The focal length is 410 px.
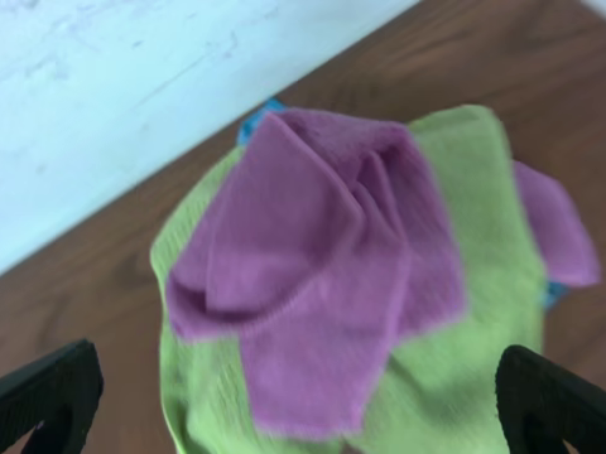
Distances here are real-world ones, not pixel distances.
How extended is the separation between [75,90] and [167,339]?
20.8 centimetres

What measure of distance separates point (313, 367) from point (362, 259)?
0.065m

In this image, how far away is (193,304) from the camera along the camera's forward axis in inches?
9.36

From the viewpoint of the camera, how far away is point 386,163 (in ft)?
0.769

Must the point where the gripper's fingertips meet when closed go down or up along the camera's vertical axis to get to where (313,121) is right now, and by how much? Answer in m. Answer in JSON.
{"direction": "up", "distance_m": 0.098}

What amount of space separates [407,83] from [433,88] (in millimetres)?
23

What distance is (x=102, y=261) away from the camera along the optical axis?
37.4 centimetres

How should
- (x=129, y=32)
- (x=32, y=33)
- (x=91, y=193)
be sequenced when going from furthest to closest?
(x=91, y=193) > (x=129, y=32) > (x=32, y=33)

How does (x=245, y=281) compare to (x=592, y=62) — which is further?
(x=592, y=62)

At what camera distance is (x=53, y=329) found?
362 millimetres

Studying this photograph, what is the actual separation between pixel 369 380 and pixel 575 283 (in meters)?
0.136

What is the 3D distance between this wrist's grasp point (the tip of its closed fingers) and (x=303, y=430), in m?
0.149

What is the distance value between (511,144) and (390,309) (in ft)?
0.573

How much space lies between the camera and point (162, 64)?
0.329 metres

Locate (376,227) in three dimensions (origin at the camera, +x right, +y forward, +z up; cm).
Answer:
(4.0, 22.2, 0.0)

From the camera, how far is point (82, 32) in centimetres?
28.6

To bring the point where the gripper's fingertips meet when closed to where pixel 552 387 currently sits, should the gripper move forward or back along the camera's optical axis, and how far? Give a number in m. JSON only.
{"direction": "back", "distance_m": 0.018}

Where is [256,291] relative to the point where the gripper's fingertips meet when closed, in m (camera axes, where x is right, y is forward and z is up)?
(-0.022, 0.122, 0.000)

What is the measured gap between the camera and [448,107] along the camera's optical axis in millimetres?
332

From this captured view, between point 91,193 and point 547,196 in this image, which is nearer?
point 547,196

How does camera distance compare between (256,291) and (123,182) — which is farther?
(123,182)

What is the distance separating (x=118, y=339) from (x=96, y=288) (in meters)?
0.056

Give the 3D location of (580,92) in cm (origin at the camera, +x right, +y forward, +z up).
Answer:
(20.7, 30.7, 10.0)

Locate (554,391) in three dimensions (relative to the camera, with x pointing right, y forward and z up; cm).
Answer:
(4.6, 7.6, -3.0)

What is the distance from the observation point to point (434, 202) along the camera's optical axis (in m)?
0.229

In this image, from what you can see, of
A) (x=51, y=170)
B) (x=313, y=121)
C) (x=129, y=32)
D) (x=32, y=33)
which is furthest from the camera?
(x=51, y=170)

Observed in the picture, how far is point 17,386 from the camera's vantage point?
6.8 cm
